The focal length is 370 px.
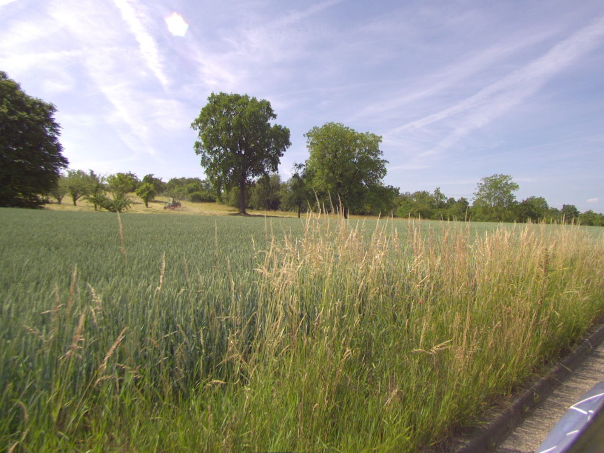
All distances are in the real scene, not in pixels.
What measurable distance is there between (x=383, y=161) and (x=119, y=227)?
52.6 metres

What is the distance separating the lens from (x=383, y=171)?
5887cm

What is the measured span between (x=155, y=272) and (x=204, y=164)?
6080cm

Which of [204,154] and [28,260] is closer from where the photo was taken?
[28,260]

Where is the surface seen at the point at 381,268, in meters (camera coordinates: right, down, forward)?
(1.10, 0.56, 5.24)

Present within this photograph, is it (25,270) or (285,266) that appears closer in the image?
(25,270)

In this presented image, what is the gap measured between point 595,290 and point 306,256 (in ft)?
14.0

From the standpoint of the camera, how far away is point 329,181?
56177mm

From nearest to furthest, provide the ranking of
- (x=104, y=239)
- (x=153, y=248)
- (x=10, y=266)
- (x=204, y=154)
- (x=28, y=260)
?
(x=10, y=266)
(x=28, y=260)
(x=153, y=248)
(x=104, y=239)
(x=204, y=154)

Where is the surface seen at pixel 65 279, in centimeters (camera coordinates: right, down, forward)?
(-227, 49, 348)

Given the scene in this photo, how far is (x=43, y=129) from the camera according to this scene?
1281 inches

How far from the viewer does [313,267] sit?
16.5ft

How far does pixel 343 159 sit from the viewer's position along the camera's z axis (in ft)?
186

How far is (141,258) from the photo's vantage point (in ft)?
16.6

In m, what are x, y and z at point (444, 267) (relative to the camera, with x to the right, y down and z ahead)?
(1.55, 0.43, 4.17)

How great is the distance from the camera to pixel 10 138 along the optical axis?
99.1 ft

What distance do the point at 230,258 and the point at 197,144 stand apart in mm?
60807

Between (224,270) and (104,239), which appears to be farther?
(104,239)

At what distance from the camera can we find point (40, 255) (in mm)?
4601

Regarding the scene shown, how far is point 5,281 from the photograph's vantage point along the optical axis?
10.6 ft

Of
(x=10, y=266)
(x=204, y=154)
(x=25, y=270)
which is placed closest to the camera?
(x=25, y=270)

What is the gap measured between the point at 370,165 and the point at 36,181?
46.7 metres

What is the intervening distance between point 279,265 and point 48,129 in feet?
134
